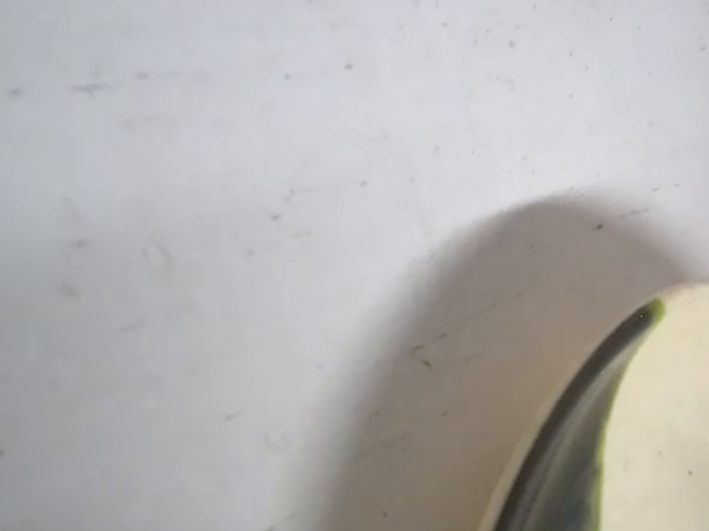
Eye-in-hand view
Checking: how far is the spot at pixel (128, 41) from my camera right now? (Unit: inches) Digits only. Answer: 4
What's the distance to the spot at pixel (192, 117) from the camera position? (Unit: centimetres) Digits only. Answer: 10
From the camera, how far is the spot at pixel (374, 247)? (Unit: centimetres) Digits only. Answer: 11
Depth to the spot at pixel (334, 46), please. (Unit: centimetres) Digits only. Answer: 11
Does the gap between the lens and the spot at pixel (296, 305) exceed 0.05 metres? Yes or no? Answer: Yes
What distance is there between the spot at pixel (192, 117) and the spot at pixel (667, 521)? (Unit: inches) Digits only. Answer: 4
